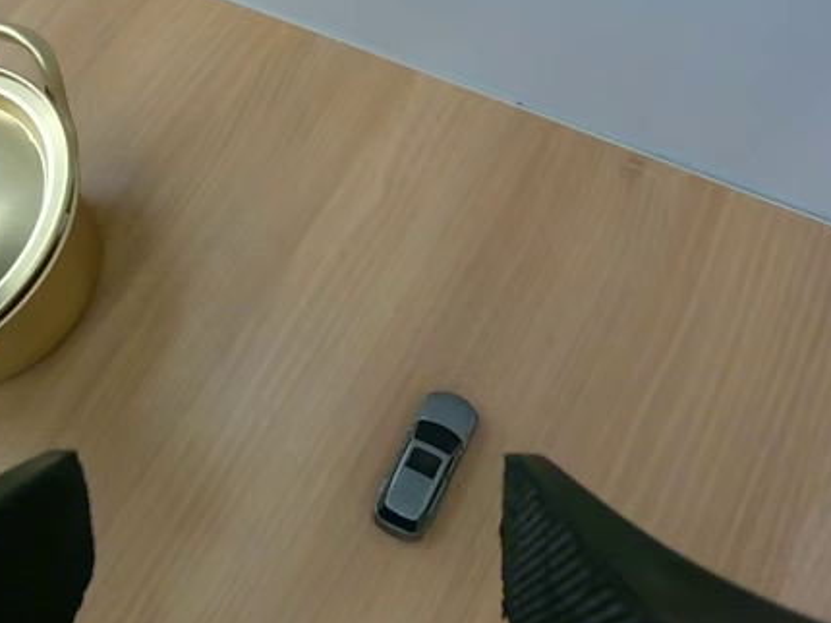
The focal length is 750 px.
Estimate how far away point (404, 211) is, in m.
0.40
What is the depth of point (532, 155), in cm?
40.9
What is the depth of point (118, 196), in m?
0.43
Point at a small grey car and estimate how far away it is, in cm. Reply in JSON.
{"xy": [410, 494], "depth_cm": 31.9}
